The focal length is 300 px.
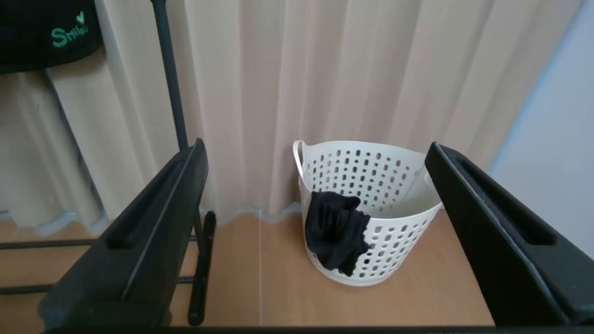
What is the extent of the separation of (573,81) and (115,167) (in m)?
1.373

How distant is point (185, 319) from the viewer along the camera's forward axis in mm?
790

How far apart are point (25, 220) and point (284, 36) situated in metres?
1.038

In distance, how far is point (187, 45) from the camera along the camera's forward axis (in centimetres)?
77.8

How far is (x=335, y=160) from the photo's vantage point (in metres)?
1.036

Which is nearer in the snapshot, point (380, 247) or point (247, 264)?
point (380, 247)

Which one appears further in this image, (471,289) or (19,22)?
(471,289)

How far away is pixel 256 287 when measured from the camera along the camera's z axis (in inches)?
35.27

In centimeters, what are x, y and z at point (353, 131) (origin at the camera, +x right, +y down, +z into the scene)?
(19.2, -11.7, 98.5)

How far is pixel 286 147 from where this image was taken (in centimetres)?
97.7

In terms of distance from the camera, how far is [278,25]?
75.3 centimetres

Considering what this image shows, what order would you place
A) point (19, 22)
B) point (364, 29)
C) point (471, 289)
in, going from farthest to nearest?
point (471, 289) → point (364, 29) → point (19, 22)

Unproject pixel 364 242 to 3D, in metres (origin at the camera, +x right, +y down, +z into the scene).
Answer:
(0.168, 0.183, 0.722)

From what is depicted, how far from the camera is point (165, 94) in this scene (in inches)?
33.52

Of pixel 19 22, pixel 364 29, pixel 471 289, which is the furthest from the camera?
pixel 471 289

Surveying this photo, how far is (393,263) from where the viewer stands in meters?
0.838

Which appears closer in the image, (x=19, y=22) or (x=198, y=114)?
(x=19, y=22)

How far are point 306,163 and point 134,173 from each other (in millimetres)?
568

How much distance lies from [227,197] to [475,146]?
905 mm

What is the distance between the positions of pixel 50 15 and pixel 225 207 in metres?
0.731

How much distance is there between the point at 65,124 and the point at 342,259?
2.761 ft

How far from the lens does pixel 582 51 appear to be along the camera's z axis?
795 mm

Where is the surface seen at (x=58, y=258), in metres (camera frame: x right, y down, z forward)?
(-0.728, 0.282, 0.909)
